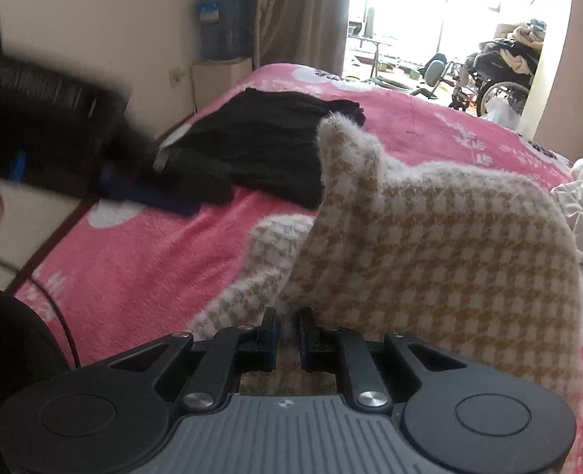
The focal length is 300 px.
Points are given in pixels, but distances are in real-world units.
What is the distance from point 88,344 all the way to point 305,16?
1.525 metres

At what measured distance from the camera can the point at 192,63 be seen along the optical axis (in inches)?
48.33

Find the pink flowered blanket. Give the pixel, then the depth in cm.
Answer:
[149, 256], 25.4 cm

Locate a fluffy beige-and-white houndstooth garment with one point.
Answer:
(427, 248)

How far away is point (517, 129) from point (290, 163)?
177.6cm

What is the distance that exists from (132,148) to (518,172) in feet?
1.942

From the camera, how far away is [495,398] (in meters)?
0.050

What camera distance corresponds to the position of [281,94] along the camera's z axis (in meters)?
0.490

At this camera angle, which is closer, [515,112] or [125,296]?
[125,296]

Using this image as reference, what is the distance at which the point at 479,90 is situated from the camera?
1.539m

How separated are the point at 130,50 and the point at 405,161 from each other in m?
1.110

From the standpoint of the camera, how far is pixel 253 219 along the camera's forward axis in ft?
0.964

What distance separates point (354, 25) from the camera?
59.61 inches

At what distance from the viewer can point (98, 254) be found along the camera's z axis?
0.829ft

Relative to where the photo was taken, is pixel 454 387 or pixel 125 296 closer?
pixel 454 387

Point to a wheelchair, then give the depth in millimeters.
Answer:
(495,73), 1359 millimeters

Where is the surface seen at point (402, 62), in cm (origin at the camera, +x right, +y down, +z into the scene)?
(102.0, -160.7, 227.0)

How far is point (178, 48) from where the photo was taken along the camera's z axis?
1097 millimetres

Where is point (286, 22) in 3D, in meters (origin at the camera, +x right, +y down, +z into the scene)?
(-0.024, -1.077, 1.215)
